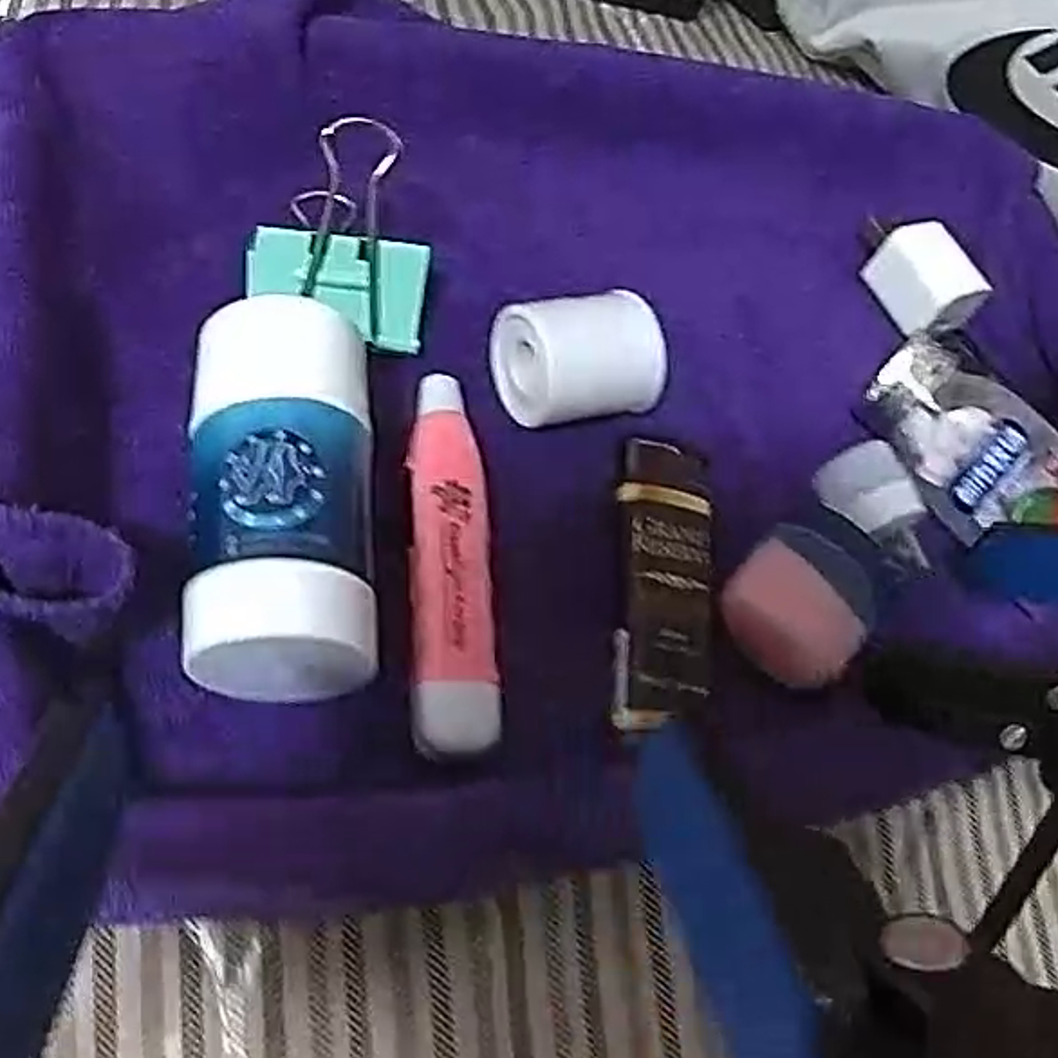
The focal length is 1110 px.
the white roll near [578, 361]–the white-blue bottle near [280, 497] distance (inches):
3
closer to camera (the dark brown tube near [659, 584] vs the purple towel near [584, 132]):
dark brown tube
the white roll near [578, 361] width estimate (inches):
1
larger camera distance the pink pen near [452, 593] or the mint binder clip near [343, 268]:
mint binder clip
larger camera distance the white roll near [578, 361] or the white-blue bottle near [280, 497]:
white roll
